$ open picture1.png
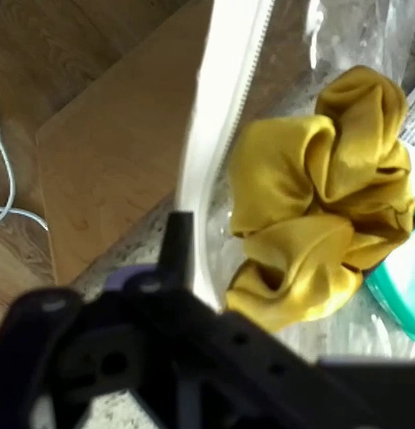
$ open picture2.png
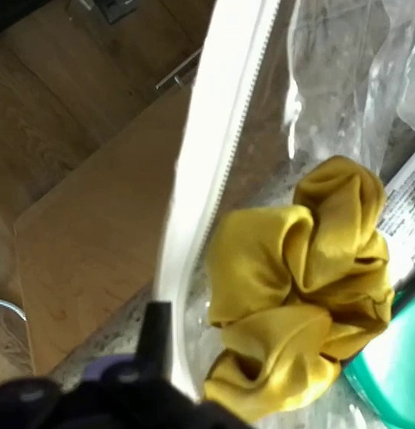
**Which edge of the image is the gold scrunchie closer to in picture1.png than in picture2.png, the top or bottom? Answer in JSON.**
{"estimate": "top"}

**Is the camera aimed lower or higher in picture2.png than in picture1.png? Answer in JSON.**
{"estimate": "higher"}

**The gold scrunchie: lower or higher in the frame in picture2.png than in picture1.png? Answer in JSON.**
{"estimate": "lower"}

